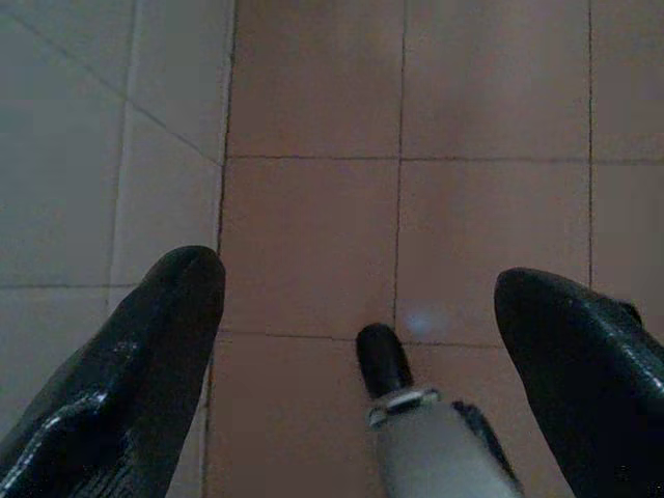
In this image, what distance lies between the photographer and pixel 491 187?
2.192ft

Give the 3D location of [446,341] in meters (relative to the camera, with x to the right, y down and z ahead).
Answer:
(0.175, 0.145, 0.659)

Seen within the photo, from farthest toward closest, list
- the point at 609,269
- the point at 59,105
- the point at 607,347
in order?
the point at 609,269 → the point at 59,105 → the point at 607,347

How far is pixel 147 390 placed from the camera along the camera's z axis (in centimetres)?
6.2

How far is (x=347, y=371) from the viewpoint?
0.673 meters

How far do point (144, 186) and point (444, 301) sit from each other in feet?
1.497

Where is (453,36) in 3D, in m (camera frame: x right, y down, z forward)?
(0.197, -0.350, 0.695)

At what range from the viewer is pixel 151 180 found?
0.488 metres

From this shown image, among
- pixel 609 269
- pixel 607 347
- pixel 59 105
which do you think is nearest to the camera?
pixel 607 347

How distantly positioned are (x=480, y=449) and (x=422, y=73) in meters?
0.621

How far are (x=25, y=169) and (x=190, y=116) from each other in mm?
297

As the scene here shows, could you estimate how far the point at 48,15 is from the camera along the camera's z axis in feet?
1.097

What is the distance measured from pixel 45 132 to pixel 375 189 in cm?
46.2

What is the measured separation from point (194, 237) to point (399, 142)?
1.168ft

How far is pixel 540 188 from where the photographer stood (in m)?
0.659

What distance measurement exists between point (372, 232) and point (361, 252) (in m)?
0.037

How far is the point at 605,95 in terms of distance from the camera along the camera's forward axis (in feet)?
2.163

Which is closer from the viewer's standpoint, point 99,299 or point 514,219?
point 99,299

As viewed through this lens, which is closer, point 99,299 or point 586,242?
point 99,299

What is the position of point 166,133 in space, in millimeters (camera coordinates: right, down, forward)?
(-206, -142, 517)

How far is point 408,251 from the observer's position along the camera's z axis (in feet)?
2.215

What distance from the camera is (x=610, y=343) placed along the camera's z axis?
0.213 ft
